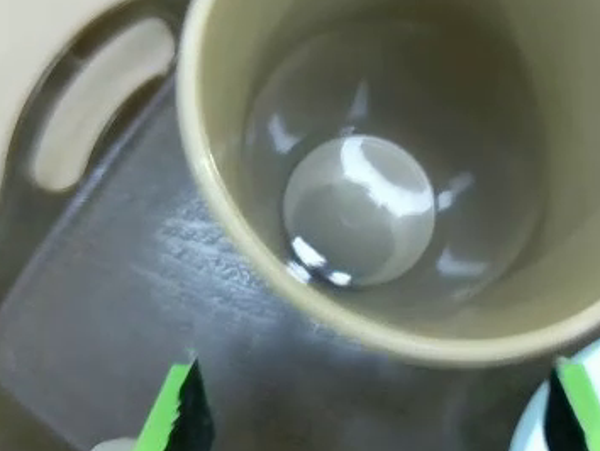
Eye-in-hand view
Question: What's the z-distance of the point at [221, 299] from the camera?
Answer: approx. 24.5 centimetres

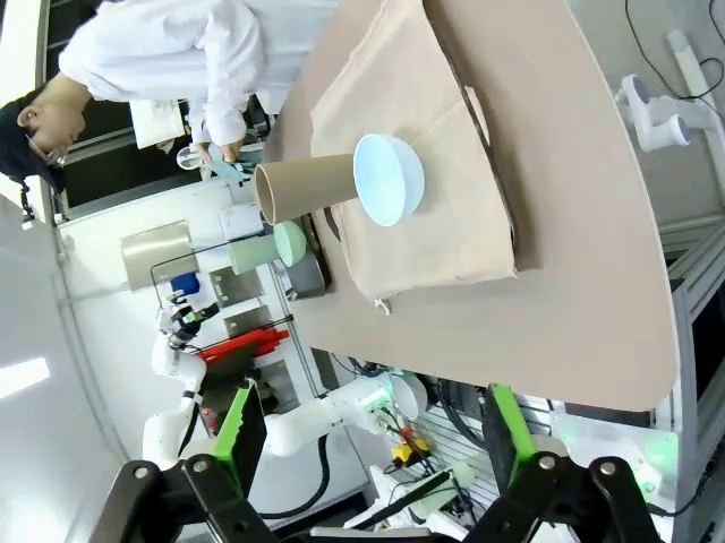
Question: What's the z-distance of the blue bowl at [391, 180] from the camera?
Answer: approx. 46.5 centimetres

